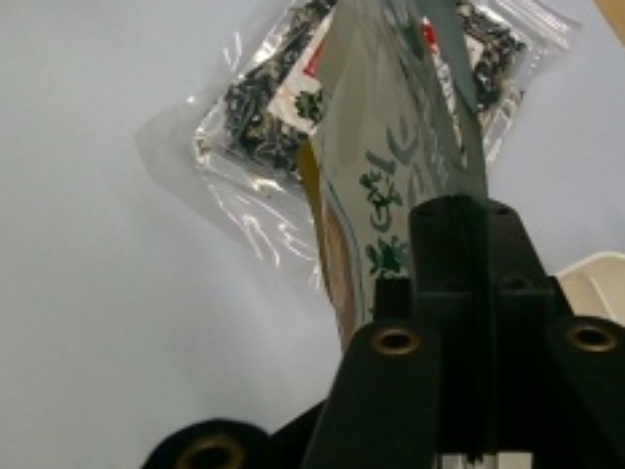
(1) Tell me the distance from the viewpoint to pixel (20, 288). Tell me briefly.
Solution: Estimated at 0.334 m.
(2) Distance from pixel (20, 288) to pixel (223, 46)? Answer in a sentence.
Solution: I'd say 0.180 m.
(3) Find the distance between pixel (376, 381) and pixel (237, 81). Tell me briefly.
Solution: Best guess: 0.313 m.
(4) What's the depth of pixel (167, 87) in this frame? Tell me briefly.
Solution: Approximately 0.368 m.
